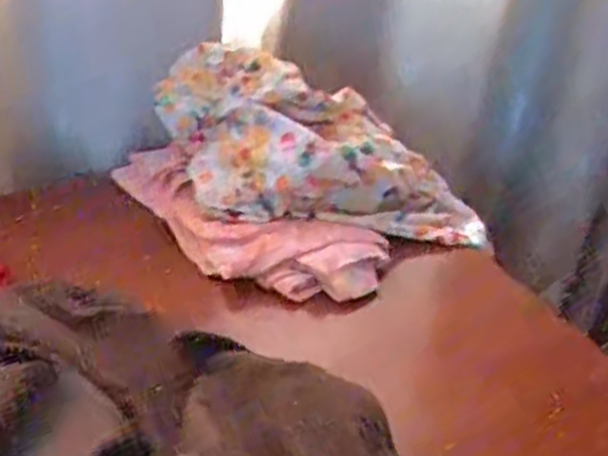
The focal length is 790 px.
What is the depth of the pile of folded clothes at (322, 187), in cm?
71.0
